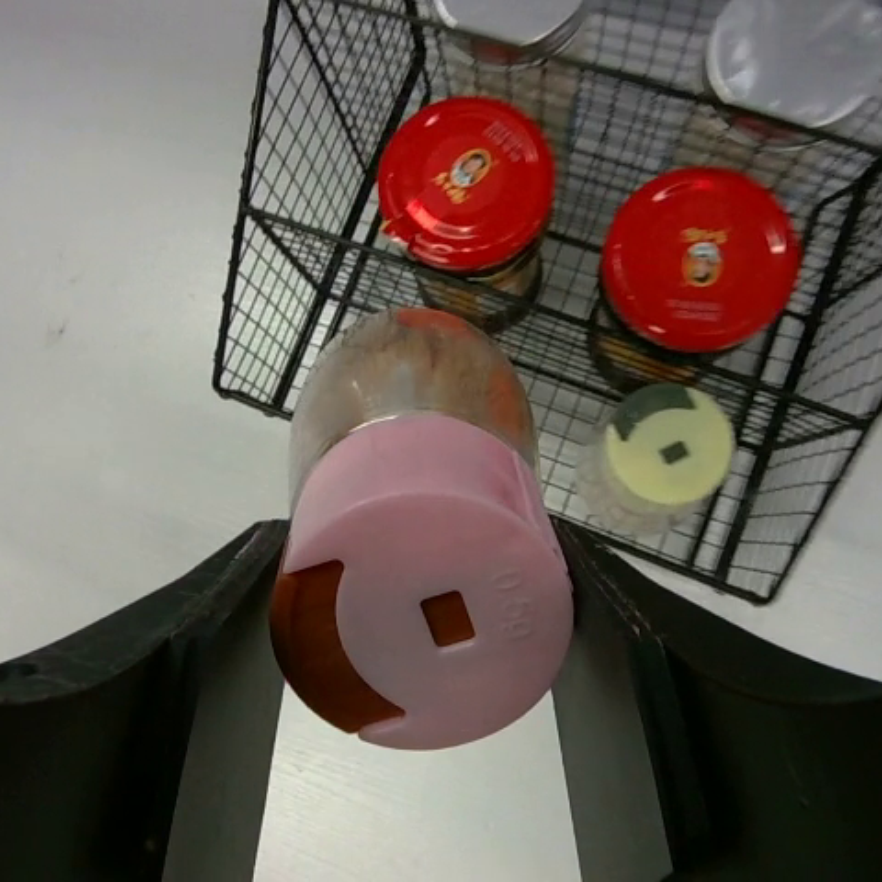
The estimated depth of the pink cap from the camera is 104 mm.
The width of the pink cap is 45 mm.
